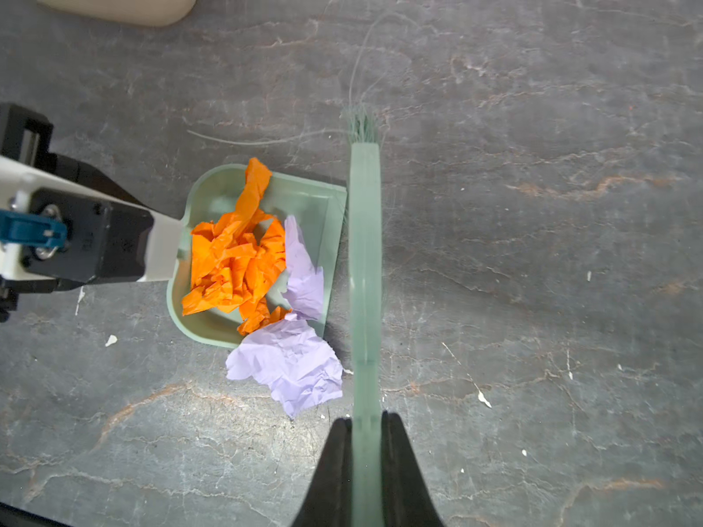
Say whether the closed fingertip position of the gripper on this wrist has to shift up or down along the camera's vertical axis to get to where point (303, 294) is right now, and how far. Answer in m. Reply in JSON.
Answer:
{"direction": "up", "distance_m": 0.025}

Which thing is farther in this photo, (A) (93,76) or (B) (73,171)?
(A) (93,76)

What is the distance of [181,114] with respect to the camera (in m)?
0.288

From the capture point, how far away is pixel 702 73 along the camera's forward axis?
11.65 inches

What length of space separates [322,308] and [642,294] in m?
0.304

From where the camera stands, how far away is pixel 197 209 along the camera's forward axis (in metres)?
0.252

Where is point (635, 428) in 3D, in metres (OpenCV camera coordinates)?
(0.258, 0.140, 0.257)

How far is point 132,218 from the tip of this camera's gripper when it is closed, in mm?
119

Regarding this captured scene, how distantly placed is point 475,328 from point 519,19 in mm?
305

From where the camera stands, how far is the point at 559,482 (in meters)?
0.252

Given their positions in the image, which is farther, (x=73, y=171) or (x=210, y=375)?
(x=210, y=375)

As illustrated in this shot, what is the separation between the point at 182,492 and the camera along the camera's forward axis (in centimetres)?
25.1

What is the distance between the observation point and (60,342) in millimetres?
265

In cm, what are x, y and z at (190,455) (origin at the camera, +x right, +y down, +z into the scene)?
(-13.4, 15.1, 25.5)

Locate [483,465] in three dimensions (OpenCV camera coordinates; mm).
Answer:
(116, 166, 254)

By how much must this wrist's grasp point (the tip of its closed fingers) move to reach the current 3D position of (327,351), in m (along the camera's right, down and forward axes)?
(-0.023, 0.018, 0.150)

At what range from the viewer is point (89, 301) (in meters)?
0.269

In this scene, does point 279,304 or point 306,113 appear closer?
point 279,304

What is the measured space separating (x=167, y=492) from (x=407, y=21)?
1.522 ft

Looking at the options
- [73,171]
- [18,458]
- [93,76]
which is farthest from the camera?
[93,76]

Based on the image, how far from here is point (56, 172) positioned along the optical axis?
162 mm

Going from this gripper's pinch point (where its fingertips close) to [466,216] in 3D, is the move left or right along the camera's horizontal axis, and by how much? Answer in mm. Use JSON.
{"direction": "right", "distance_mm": 107}

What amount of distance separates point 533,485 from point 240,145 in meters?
0.392

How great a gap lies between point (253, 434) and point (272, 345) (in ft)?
0.265

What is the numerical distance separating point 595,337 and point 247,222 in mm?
329

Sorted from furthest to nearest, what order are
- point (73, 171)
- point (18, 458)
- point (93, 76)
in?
point (93, 76)
point (18, 458)
point (73, 171)

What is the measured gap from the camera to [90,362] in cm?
26.3
